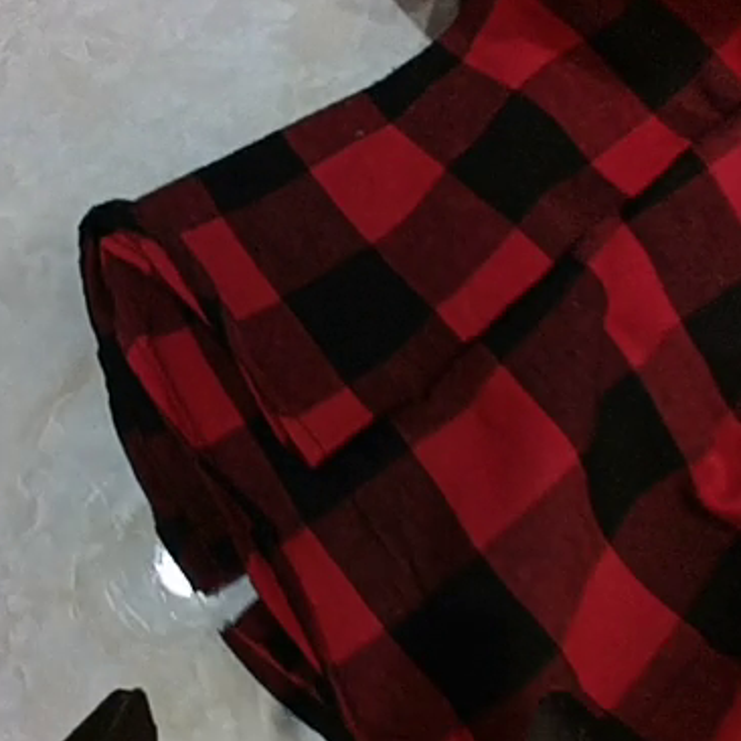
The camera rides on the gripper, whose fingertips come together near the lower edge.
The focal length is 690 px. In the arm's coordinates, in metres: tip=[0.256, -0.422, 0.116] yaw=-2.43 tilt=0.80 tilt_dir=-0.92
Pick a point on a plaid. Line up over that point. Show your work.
Plaid: pixel (517, 363)
Where the gripper would land: (317, 681)
Error right in the picture ≈ 0.058 m
Error up in the picture ≈ 0.092 m
Picture right, in the arm's axes = (cos(yaw), sin(yaw)) = (cos(-2.43), sin(-2.43)) = (-0.757, -0.653)
Picture up, in the arm's axes = (-sin(yaw), cos(yaw)) = (0.653, -0.757)
Move = error right × picture right + error up × picture up = 0.058 × (-0.757, -0.653) + 0.092 × (0.653, -0.757) = (0.016, -0.108) m
Goal = tip + move = (0.256, -0.422) + (0.016, -0.108) = (0.272, -0.530) m
Length of the move = √(0.016² + (-0.108)²) = 0.109 m
Already lined up (within 0.02 m)? 0.109 ≥ 0.02, so no
